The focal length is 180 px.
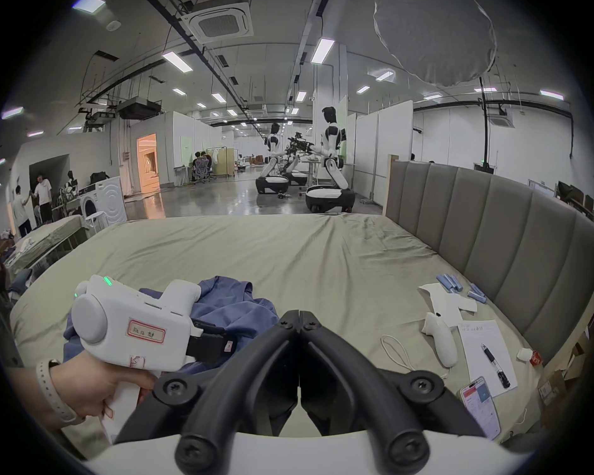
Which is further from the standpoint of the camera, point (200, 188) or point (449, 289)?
point (200, 188)

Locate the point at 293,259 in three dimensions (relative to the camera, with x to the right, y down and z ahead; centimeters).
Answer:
(-1.0, 6.8, 55.9)

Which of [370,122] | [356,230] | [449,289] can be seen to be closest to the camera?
[449,289]

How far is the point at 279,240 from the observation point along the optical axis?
68.6 centimetres

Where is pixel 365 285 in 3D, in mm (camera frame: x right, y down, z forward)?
(181, 126, 441)

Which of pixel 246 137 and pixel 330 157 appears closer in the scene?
pixel 330 157

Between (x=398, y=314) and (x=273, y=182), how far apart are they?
12.038ft

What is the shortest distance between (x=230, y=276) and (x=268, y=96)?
9069mm

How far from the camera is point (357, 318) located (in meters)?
0.341

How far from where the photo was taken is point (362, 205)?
3.182 meters

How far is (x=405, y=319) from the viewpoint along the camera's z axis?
323mm

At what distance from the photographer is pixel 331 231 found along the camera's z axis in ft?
2.542

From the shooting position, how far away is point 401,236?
731 millimetres

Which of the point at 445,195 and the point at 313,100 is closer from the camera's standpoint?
the point at 445,195

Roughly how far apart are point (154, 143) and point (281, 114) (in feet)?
18.914

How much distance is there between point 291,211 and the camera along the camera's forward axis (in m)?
2.703

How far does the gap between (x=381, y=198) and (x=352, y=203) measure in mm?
827

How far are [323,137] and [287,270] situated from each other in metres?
2.354

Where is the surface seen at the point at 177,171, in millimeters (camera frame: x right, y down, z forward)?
(-4732, -2603, 5772)

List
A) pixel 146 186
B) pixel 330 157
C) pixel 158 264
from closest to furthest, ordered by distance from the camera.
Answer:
pixel 158 264
pixel 330 157
pixel 146 186

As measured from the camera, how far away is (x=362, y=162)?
11.411 ft

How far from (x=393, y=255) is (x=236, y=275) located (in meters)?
0.524

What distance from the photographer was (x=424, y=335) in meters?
0.276
